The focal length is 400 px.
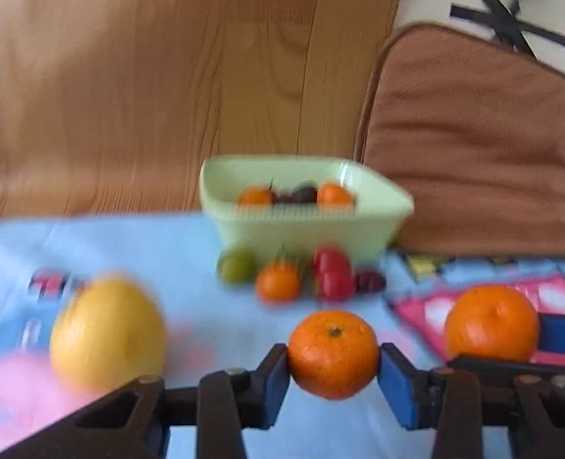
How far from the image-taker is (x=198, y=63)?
1.231 ft

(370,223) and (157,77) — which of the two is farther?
(157,77)

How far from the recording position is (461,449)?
5.7 centimetres

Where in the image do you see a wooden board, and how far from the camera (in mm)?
(144,46), 353 mm

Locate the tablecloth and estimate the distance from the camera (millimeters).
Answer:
(203, 247), 332 millimeters

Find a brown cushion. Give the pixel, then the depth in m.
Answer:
[478,146], 0.448 m

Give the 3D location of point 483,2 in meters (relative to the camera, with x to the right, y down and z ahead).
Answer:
(0.230, -0.286, 0.378)

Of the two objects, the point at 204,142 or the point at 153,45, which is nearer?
the point at 153,45

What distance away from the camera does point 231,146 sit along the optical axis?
1.413ft

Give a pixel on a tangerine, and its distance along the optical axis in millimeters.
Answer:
(333, 354), 135 millimeters

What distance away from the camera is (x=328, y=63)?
398mm

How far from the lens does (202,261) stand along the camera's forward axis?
0.310 m

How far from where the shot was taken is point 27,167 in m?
0.390

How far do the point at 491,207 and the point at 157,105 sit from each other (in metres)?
0.409

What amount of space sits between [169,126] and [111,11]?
0.144 m

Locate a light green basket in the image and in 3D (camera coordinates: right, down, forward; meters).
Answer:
(303,226), at (0.015, -0.002, 0.285)

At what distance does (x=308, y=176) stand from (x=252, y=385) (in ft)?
1.136

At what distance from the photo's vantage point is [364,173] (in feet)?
1.337

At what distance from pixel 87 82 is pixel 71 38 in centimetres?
5.4

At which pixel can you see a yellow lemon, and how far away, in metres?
(108, 334), 0.158 metres

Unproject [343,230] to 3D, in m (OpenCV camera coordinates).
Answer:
(0.046, 0.001, 0.295)

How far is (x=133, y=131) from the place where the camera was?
1.314 ft
